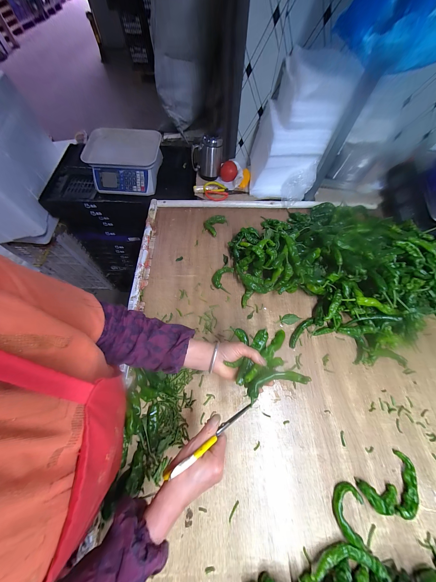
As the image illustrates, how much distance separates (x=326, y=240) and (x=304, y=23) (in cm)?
59.9

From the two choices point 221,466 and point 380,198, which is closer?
point 221,466

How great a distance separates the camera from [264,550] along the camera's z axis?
0.36 metres

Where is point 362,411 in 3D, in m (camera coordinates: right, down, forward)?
(0.354, 0.294, 0.471)

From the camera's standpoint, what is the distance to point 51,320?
200 mm

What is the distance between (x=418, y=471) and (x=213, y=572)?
469 mm

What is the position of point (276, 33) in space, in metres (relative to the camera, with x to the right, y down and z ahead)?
(0.165, -0.728, 0.545)

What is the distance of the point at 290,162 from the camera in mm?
670

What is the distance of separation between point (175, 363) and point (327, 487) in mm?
420

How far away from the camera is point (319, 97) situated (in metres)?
0.54

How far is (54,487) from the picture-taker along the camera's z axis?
0.19 m

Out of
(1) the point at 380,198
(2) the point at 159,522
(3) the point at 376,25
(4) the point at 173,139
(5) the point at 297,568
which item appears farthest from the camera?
(4) the point at 173,139

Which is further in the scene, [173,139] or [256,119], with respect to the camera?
[173,139]

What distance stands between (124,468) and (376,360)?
65.6cm

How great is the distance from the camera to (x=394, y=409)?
0.47m

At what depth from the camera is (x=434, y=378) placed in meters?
0.51

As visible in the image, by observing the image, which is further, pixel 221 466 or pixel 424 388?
pixel 424 388

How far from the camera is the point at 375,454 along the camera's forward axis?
43.5cm

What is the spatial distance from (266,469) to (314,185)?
868 millimetres

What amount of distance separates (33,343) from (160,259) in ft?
1.59

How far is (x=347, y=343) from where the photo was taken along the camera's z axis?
21.30 inches

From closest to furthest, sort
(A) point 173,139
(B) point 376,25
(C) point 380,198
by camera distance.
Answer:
1. (B) point 376,25
2. (C) point 380,198
3. (A) point 173,139

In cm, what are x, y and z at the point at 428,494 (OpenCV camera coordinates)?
(44.5, 42.9, 40.7)
